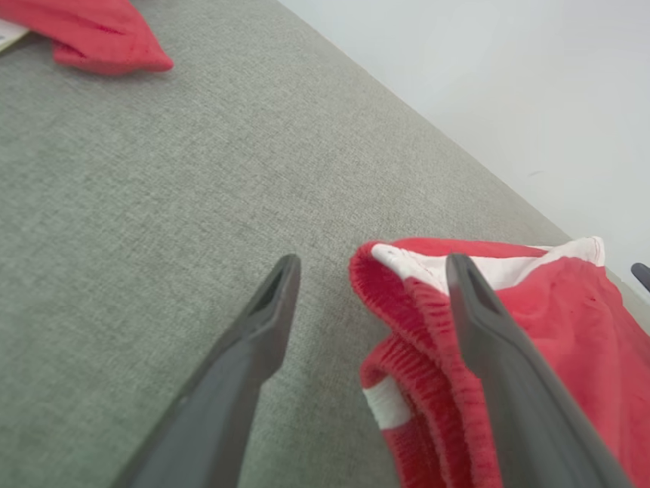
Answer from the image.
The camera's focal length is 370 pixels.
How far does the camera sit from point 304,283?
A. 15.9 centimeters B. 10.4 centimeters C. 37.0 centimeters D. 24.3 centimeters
A.

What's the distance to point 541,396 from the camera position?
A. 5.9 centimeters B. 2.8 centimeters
A.

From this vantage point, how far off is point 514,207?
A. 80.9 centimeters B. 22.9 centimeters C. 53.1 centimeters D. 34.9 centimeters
D.

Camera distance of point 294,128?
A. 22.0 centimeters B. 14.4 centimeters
A.

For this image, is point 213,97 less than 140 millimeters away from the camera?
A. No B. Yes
A.

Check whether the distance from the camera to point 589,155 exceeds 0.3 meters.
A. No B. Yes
B.

